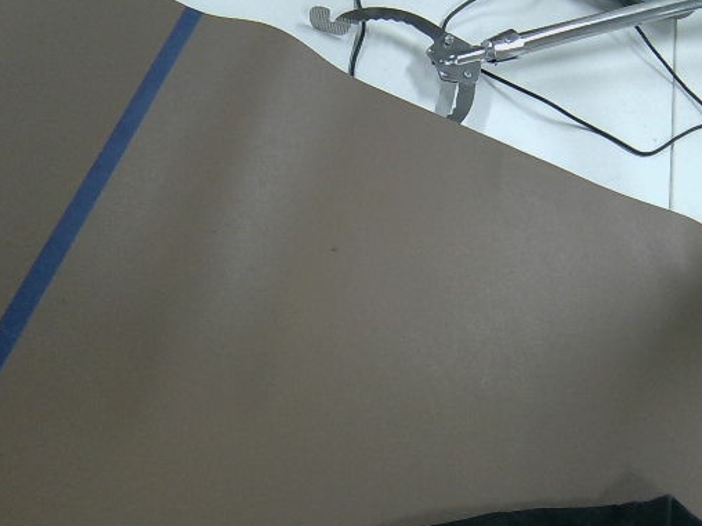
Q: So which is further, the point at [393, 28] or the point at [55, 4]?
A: The point at [393, 28].
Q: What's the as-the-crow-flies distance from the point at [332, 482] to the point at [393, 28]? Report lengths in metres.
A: Approximately 0.426 meters.
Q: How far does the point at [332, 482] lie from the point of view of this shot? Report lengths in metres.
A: Approximately 0.285 meters.
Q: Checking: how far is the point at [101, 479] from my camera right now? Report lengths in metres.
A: Approximately 0.261 meters.
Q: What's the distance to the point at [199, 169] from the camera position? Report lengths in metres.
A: Approximately 0.336 meters.
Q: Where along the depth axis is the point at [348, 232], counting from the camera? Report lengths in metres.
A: Approximately 0.344 meters.
